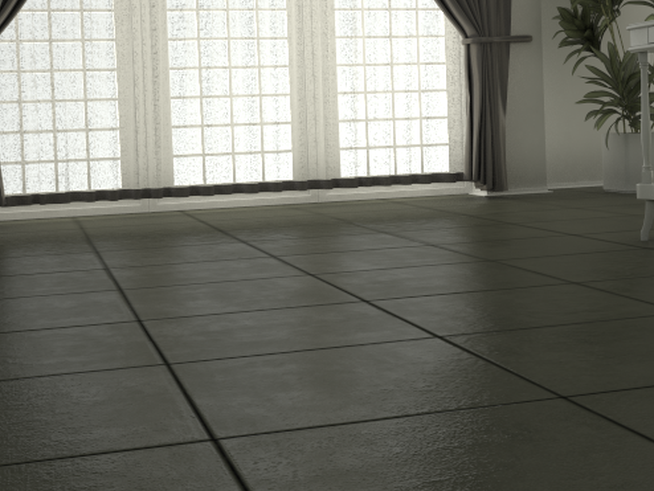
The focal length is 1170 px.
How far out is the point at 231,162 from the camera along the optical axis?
6634 millimetres

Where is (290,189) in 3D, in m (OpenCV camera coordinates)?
(-0.21, -0.32, 6.77)

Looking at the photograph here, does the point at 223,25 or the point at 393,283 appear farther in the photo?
the point at 223,25

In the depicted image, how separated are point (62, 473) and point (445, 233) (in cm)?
329

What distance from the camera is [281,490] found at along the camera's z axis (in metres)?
1.56

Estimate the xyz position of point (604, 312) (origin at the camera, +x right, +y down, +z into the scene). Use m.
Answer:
(0.66, 0.16, 2.76)

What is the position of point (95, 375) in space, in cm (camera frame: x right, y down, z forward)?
(-45, 25, 235)

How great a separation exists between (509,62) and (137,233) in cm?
261

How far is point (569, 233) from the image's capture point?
4633 mm

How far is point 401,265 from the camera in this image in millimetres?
3859

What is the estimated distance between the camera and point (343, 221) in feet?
18.6

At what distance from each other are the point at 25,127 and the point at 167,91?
30.6 inches

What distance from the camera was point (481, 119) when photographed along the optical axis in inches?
263

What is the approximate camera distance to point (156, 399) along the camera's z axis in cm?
212

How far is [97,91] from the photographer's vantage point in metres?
6.46

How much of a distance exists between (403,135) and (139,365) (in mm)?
4570

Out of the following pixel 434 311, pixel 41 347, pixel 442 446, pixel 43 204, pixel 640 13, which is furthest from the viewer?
pixel 640 13

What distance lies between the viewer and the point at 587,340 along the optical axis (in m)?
2.44

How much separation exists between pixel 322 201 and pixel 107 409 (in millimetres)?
5069

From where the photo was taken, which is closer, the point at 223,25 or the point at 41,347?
the point at 41,347

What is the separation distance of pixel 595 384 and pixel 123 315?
56.5 inches

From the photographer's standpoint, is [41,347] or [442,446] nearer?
[442,446]

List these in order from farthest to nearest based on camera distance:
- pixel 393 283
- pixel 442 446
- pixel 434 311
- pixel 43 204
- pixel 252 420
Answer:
pixel 43 204
pixel 393 283
pixel 434 311
pixel 252 420
pixel 442 446
